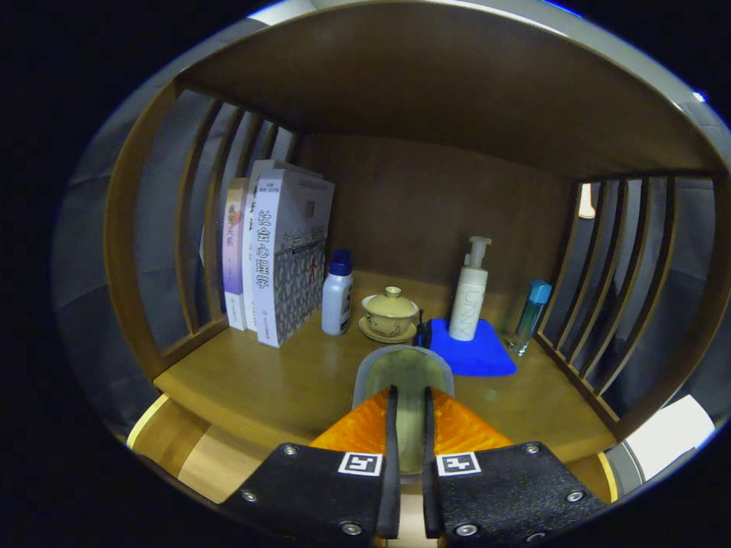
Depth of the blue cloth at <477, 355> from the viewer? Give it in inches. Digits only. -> 11.6
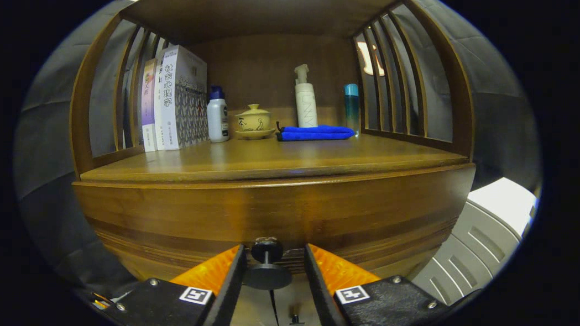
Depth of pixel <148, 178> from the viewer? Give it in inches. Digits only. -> 5.1
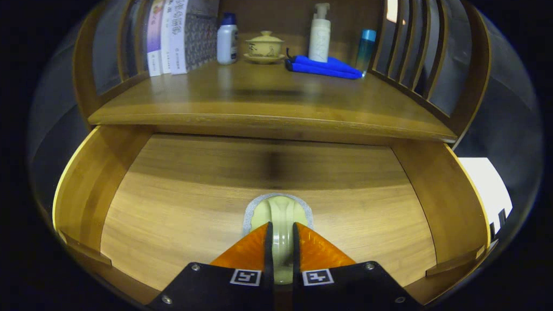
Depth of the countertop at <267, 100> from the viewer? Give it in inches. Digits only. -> 6.7
